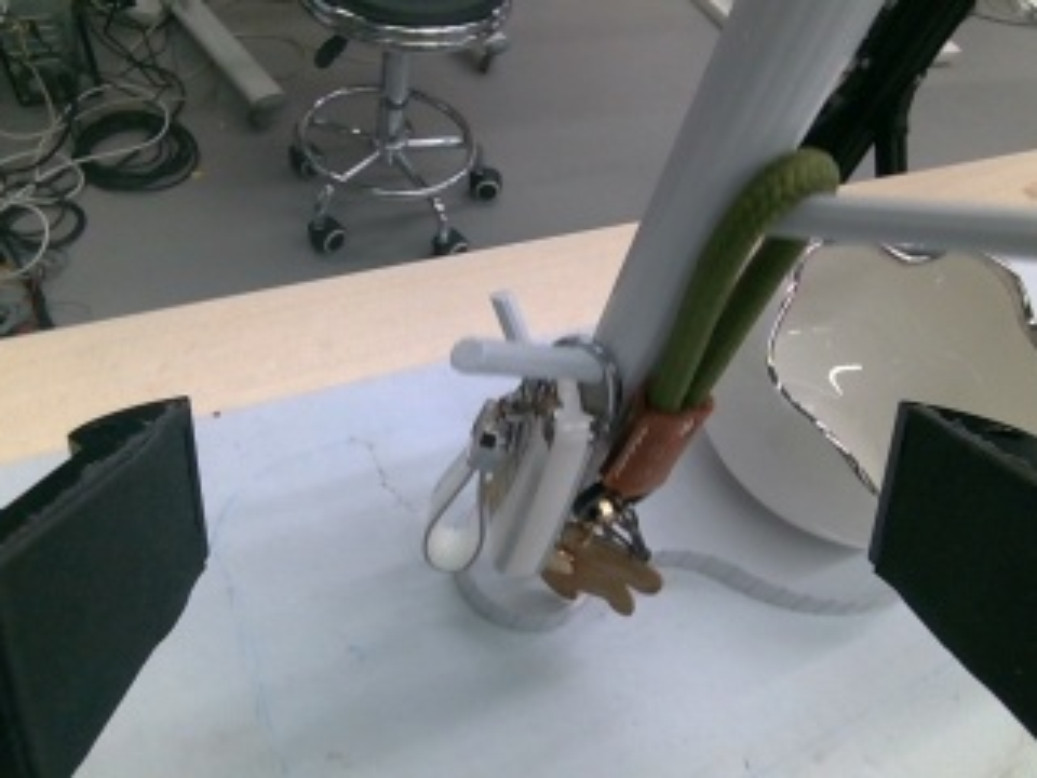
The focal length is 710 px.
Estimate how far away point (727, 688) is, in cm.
26.9
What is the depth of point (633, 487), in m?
0.185
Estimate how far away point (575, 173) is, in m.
1.513
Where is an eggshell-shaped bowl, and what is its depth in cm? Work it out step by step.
Pixel: (889, 329)
Edge pixels: (720, 456), (1024, 304)
Size in pixels = sqrt((1024 - 720)**2 + (456 - 304)**2) = 340 px
Physical size ~ 13.9 cm
Distance = focal length * physical size / size in pixels = 710 * 13.9 / 340 = 29.0 cm
